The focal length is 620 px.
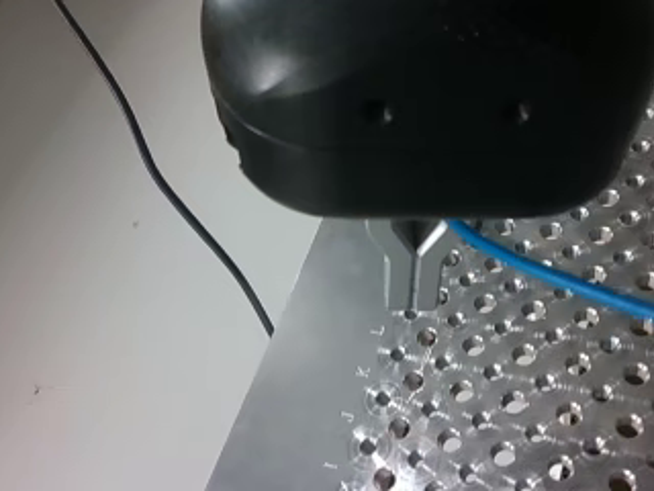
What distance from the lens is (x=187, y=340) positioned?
1155mm

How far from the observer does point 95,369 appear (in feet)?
3.90

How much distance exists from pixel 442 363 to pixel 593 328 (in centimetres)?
6.0

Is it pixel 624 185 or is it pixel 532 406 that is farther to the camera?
pixel 624 185

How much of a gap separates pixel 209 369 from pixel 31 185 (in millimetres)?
804

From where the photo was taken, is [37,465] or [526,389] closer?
[526,389]

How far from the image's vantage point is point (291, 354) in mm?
276

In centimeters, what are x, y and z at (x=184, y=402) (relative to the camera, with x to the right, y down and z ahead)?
(-24.4, 27.0, 108.1)

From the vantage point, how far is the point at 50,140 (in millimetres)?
1685

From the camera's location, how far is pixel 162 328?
1.19m

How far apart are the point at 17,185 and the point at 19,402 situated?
63.5 centimetres

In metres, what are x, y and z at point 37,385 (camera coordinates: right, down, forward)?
(-0.547, 0.267, 1.214)

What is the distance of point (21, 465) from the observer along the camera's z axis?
1.12 meters

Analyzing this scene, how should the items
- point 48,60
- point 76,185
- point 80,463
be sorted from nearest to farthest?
point 80,463 < point 76,185 < point 48,60

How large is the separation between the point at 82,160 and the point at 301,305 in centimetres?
144.0

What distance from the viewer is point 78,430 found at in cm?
112.2

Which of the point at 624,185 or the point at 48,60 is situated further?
the point at 48,60

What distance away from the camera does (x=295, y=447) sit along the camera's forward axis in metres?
0.25

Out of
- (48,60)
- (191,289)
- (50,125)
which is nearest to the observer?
(191,289)

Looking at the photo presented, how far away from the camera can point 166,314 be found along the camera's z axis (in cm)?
120.8

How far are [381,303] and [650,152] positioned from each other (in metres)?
0.14

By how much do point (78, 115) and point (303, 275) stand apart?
1.58 meters

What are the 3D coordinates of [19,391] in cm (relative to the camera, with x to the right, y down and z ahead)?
(-58.5, 28.0, 122.1)
